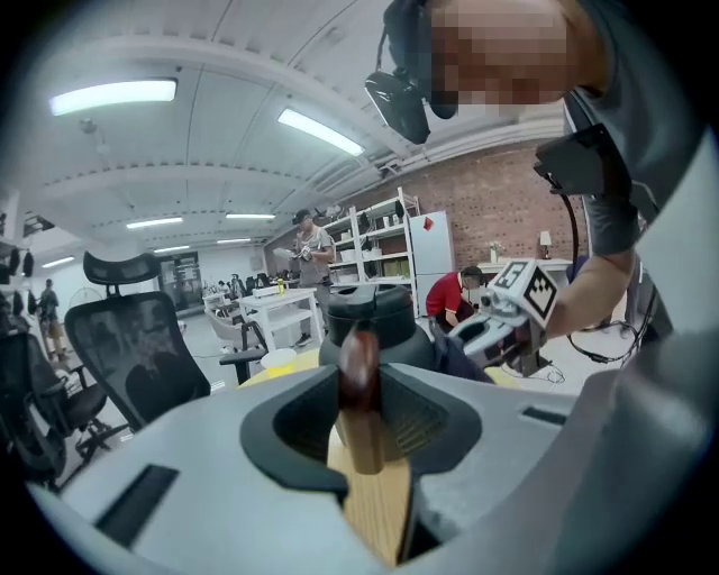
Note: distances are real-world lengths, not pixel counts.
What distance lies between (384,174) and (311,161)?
1.39m

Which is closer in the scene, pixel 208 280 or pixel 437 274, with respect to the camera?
pixel 437 274

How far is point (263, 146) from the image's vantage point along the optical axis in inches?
75.48

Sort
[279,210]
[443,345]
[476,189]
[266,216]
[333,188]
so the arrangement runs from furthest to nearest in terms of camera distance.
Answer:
[279,210], [266,216], [333,188], [476,189], [443,345]

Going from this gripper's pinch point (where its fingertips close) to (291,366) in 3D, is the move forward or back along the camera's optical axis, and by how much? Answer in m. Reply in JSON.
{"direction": "forward", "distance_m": 0.208}

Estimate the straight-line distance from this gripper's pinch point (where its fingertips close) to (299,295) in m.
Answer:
1.49

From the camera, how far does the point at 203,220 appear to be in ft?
11.61

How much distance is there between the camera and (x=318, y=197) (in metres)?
3.97

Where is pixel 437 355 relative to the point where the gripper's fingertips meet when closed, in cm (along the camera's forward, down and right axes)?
(6.2, 2.7, 8.3)

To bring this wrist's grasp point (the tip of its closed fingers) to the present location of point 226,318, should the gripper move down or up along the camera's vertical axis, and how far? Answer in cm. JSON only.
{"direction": "down", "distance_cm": 30.1}

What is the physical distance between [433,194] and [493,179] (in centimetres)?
102.8

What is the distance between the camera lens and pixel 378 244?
3466mm

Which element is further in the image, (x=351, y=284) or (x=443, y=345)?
(x=351, y=284)

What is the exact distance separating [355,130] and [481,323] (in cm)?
286.6

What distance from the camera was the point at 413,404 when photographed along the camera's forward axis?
72 mm

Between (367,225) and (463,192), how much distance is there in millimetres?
1688

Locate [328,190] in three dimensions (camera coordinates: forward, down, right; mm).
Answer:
(3345, -2020, -607)

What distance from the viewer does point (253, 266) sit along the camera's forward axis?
503.8 centimetres

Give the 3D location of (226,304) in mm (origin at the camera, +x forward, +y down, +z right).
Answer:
(2372, 342, -2139)

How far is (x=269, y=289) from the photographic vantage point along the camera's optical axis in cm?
152.3

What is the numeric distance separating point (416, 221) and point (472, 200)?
1.06 m

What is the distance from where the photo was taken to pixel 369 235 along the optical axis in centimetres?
282.9

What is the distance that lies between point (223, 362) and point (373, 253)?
8.638 ft

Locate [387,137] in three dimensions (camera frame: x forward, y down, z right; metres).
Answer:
(2.041, -2.191, 0.449)

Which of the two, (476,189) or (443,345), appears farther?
(476,189)

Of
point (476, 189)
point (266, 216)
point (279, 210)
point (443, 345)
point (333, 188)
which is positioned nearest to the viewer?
point (443, 345)

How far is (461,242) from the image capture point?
2.50m
